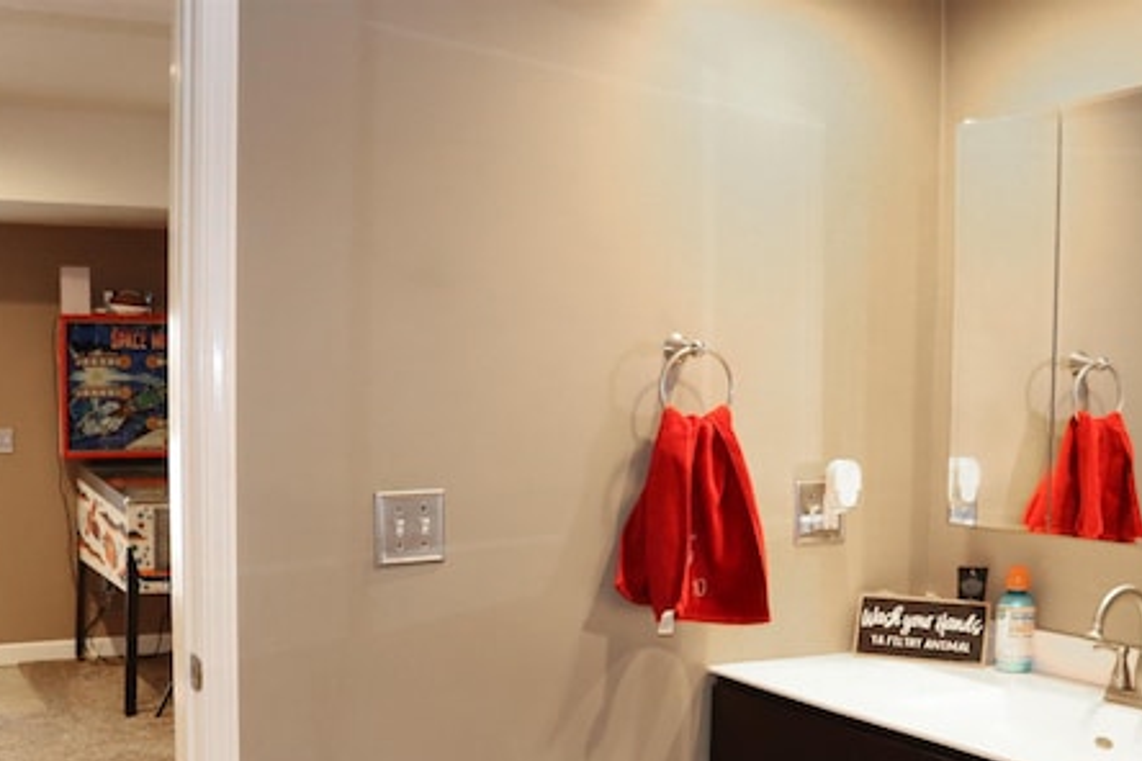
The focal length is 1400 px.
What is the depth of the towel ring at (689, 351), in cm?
250.8
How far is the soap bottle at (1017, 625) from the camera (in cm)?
256.1
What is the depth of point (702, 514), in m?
2.432
